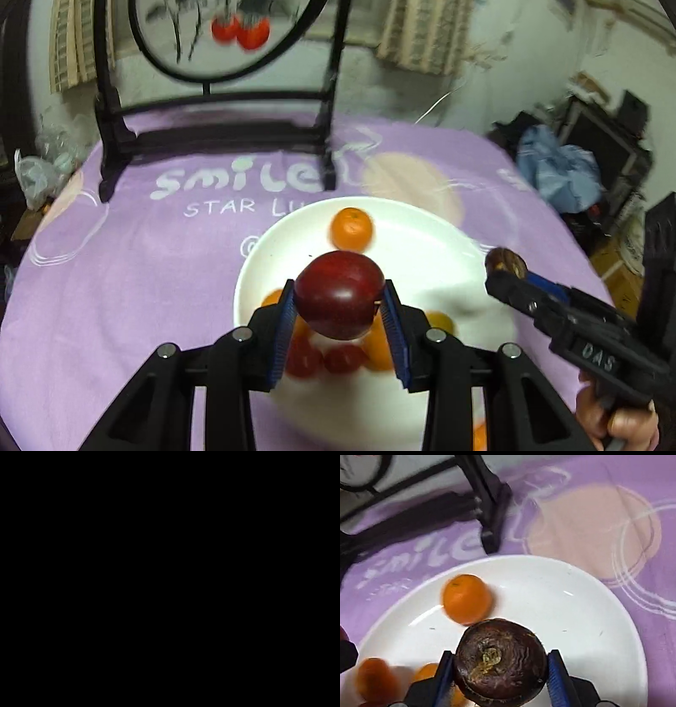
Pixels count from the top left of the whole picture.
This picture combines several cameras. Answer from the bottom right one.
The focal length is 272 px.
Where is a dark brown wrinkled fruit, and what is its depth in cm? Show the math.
Pixel: (500, 663)
Opposite edges: (458, 644), (543, 687)
Apparent size = sqrt((543 - 458)**2 + (687 - 644)**2) = 95 px
True size ~ 4.0 cm
Distance = focal length * true size / apparent size = 272 * 4.0 / 95 = 11.5 cm
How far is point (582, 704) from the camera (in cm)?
8.1
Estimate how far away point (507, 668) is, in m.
0.104
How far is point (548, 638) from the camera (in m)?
0.204
